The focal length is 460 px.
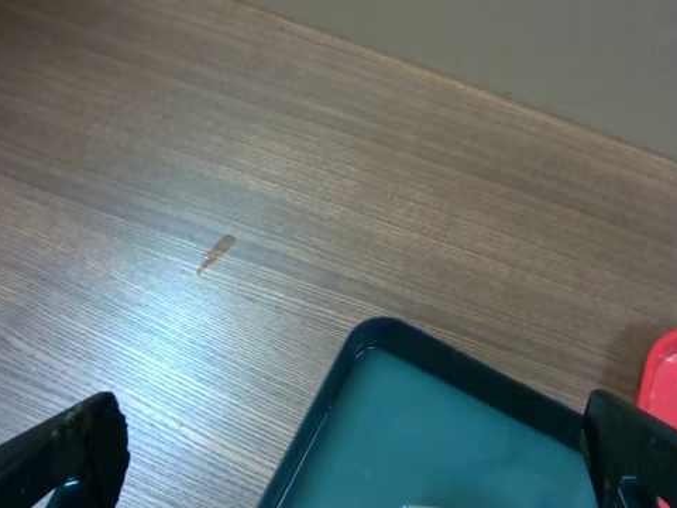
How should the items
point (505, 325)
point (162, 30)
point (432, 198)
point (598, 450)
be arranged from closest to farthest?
point (598, 450)
point (505, 325)
point (432, 198)
point (162, 30)

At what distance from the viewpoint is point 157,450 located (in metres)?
0.273

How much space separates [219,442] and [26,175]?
10.17 inches

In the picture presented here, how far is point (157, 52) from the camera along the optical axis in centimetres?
43.7

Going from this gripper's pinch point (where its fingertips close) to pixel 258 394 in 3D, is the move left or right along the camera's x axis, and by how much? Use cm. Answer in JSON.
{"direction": "left", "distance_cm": 5.3}

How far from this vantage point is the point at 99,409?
8.9 cm

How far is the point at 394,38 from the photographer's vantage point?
440 millimetres

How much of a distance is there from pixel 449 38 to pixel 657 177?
0.747ft

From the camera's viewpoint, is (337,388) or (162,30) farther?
(162,30)

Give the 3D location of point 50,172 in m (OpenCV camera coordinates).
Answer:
(-0.226, -0.064, 0.365)

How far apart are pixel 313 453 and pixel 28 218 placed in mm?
269

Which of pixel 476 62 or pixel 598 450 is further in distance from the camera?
pixel 476 62

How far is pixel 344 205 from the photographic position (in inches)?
14.45

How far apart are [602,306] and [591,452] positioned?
287 millimetres

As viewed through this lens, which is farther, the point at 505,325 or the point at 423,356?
the point at 505,325

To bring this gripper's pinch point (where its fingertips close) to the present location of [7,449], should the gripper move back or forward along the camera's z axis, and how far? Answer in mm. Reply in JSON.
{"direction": "back", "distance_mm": 25}

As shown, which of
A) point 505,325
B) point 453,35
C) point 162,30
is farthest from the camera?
point 162,30

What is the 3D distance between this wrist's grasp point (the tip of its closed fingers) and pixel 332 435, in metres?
0.201

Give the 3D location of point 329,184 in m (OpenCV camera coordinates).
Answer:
(-0.007, -0.057, 0.376)

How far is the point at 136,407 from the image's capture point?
285 mm

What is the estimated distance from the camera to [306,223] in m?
0.357

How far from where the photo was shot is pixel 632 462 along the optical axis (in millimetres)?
76

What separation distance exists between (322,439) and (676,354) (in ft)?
0.846

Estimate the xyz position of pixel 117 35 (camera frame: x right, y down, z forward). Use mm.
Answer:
(-212, -210, 445)

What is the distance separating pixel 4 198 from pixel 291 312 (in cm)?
23.5

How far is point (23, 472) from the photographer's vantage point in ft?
0.227

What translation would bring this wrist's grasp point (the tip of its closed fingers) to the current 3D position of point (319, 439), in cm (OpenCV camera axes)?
(-1.4, 7.9, 18.4)
